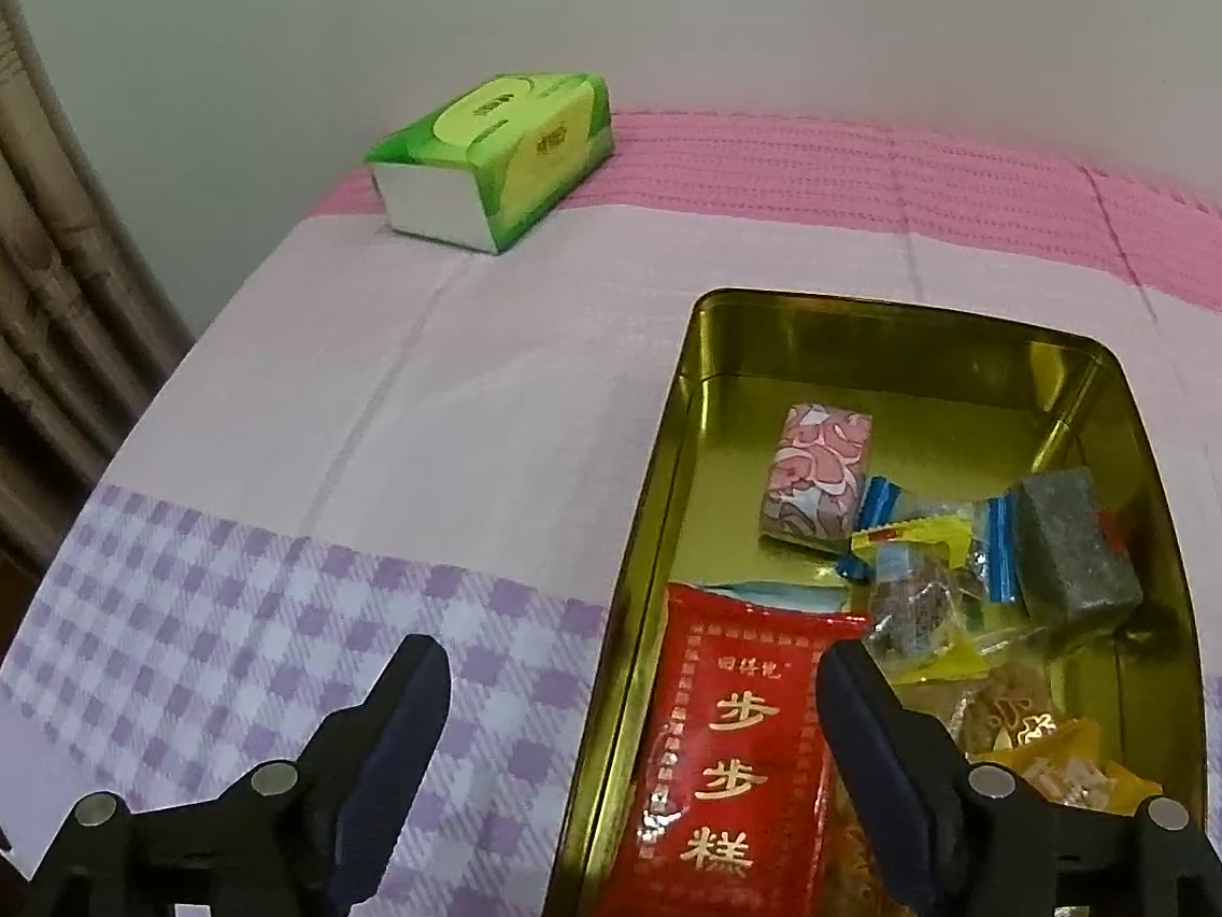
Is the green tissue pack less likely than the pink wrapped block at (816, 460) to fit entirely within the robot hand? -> Yes
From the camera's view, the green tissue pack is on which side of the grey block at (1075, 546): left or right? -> Left
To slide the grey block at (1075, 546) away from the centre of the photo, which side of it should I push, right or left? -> Left
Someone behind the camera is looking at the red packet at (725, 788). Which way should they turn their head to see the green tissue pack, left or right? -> Left
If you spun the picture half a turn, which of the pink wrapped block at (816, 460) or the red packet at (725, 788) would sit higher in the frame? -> The red packet
